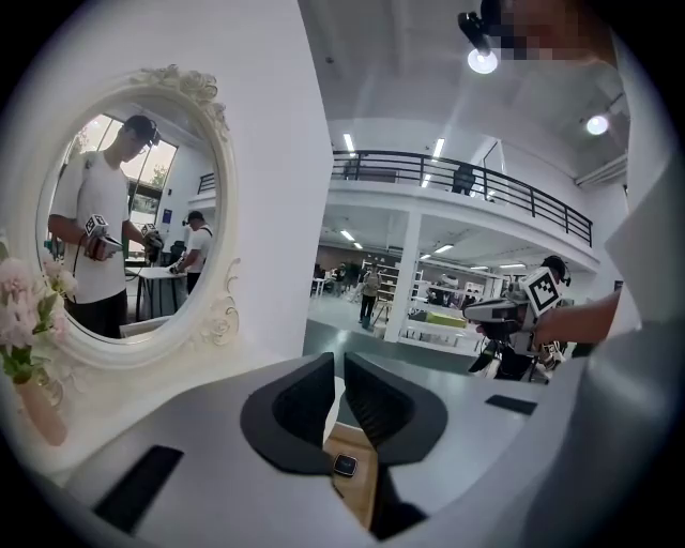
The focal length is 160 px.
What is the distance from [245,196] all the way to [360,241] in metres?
4.400

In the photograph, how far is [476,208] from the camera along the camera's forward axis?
235.2cm

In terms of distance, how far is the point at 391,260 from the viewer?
4491mm

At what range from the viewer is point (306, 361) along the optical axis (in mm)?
89

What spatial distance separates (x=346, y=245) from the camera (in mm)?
4833

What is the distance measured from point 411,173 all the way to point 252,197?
3489 mm

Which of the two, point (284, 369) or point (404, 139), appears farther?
point (404, 139)

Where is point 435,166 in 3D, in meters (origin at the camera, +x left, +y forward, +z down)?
(-1.991, 2.742, -2.286)

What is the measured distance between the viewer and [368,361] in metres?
0.090

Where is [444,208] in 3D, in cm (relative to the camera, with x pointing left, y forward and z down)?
(-191.5, 254.9, -122.7)

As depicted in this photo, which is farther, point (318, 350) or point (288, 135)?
point (318, 350)

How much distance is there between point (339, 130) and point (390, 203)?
2.875 m

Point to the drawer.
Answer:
(359, 498)

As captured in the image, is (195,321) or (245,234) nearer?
(195,321)

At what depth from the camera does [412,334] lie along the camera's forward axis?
10.656 ft

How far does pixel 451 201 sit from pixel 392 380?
3414 mm

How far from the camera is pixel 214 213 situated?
0.386 meters

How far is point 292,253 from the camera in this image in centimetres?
84.0
